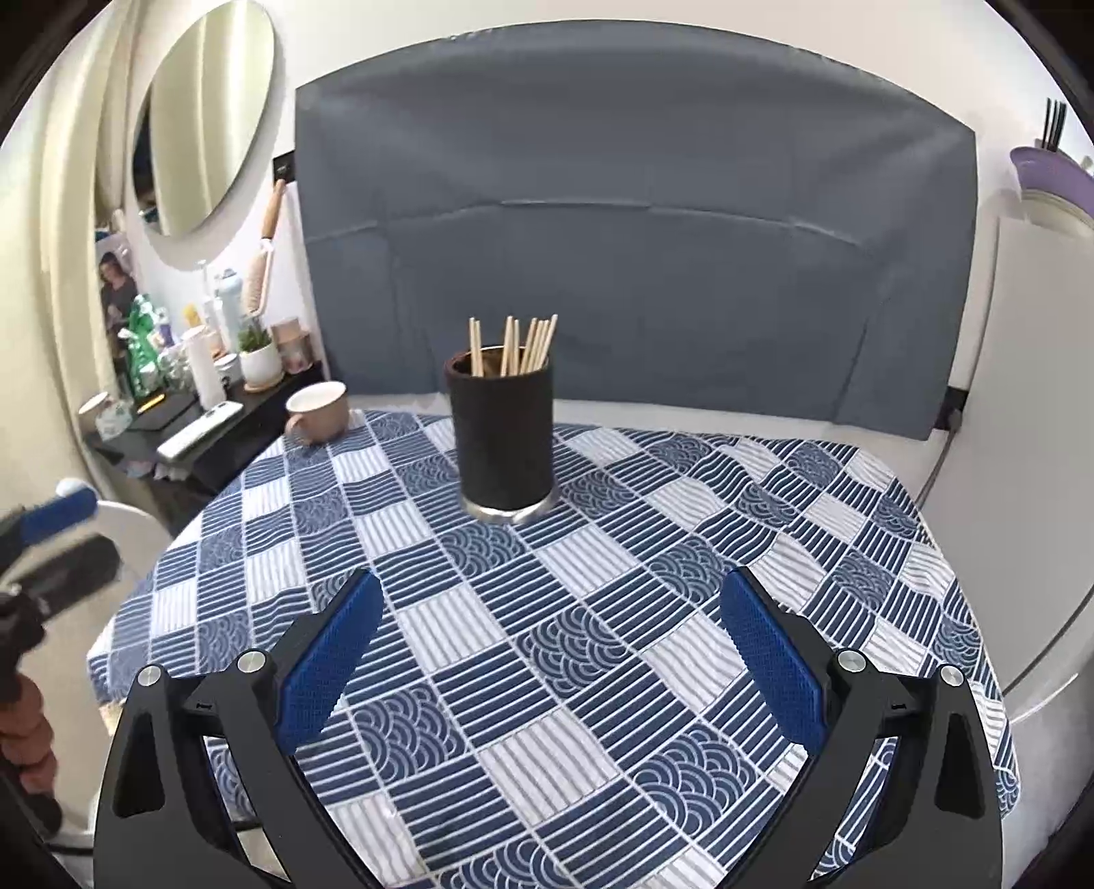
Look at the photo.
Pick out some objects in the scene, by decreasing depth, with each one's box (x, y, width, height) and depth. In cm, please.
- white plant pot: [239, 342, 43, 46]; 60.5 cm
- white cylindrical bottle: [183, 326, 43, 85]; 57.7 cm
- beige mug: [285, 381, 64, 63]; 55.4 cm
- gray cloth cover: [296, 21, 681, 417]; 48.1 cm
- black cylindrical holder: [444, 353, 113, 171]; 39.3 cm
- blue patterned tablecloth: [89, 412, 930, 477]; 27.9 cm

